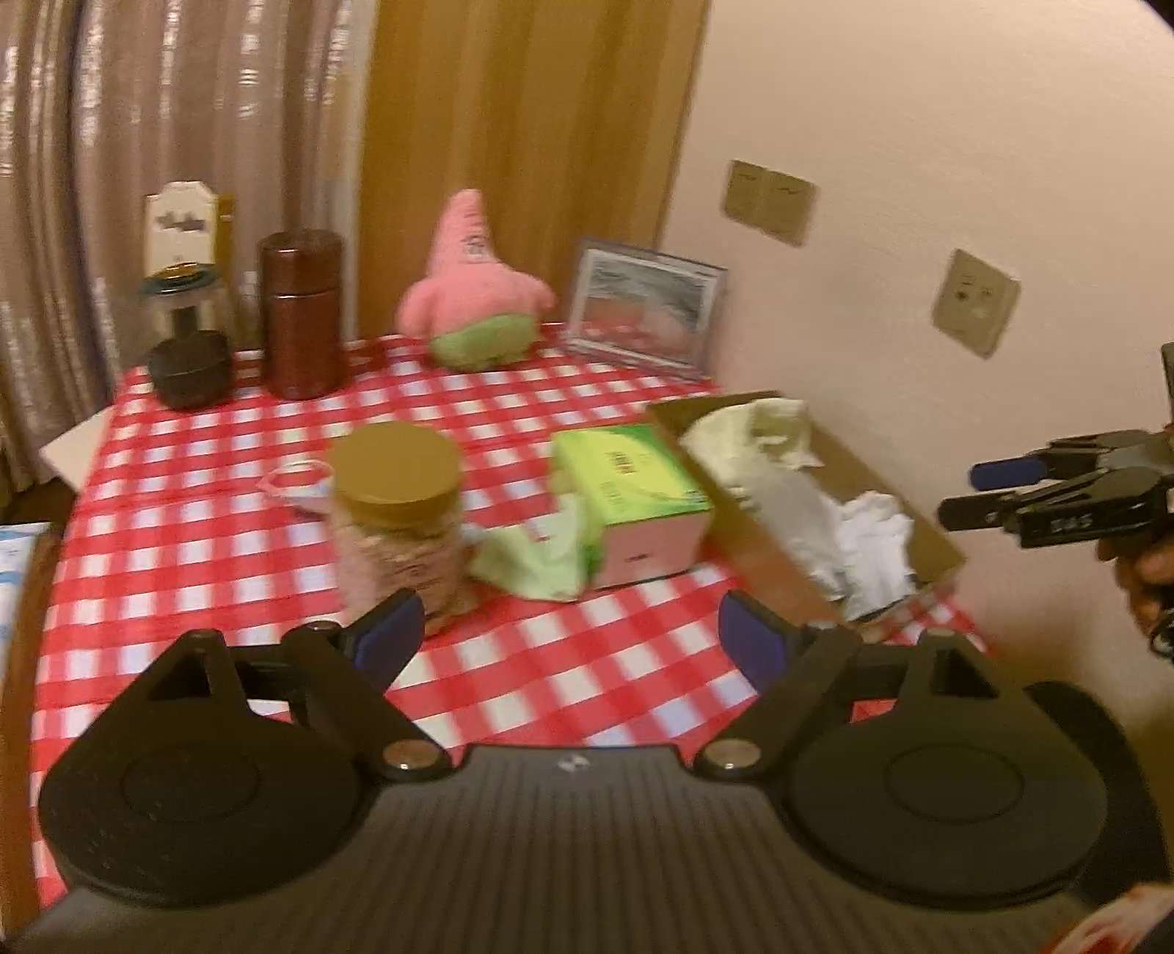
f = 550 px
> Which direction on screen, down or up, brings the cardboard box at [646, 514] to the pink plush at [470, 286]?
up
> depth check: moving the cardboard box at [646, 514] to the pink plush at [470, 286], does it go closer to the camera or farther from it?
farther
